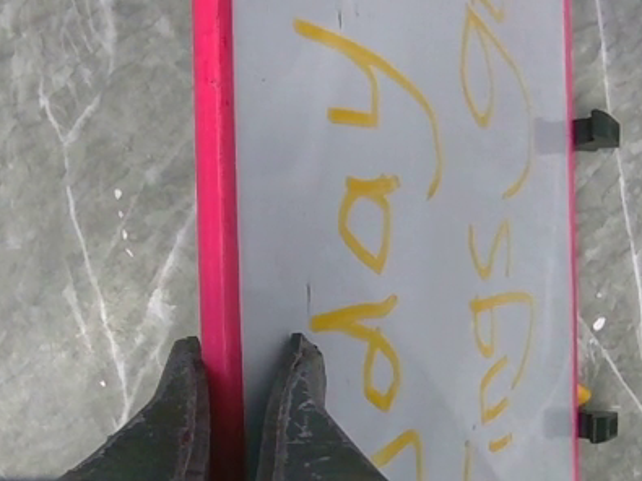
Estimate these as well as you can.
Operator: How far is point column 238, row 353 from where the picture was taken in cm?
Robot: The photo places point column 238, row 353 at a depth of 12.3 cm.
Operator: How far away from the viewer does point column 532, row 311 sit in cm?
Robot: From the lens, point column 532, row 311 is about 27.1 cm away.
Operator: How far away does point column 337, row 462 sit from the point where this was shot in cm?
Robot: From where the picture was taken, point column 337, row 462 is about 8.2 cm away.
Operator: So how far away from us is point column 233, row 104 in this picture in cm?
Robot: Looking through the camera, point column 233, row 104 is about 13.2 cm away.
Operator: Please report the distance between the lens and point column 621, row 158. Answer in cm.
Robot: Seen from the camera, point column 621, row 158 lies at a depth of 39.1 cm.
